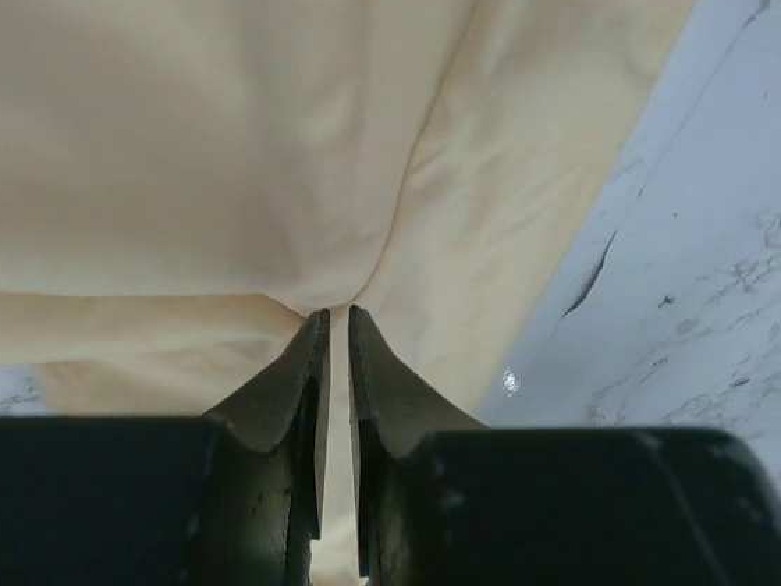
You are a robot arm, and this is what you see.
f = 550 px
Q: left or right of the jaws: the cloth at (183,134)
Tell me briefly.
A: Should be left.
Q: how much further forward from the jaw tips to the cloth
Measure in cm. Tell me briefly.
A: 4.3 cm or so.
